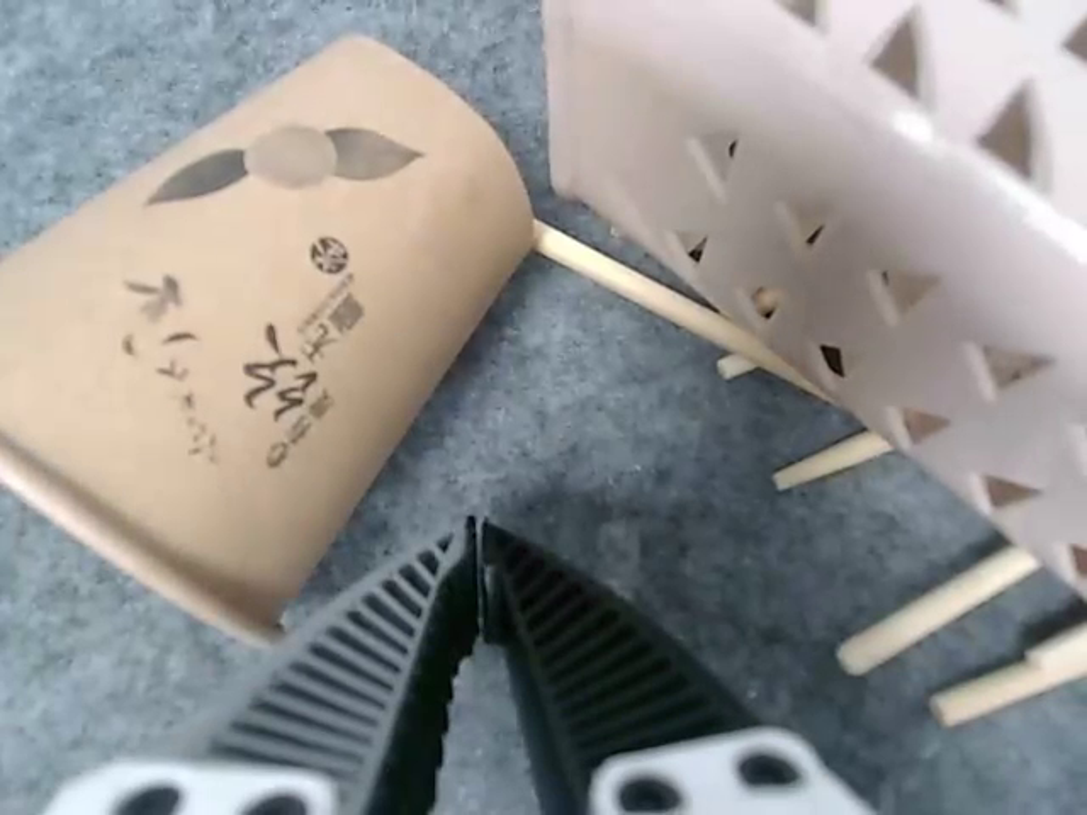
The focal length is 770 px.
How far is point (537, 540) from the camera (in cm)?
15.3
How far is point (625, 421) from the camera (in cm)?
15.9
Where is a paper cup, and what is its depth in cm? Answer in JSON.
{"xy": [228, 338], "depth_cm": 10.4}
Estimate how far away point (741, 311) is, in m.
0.146
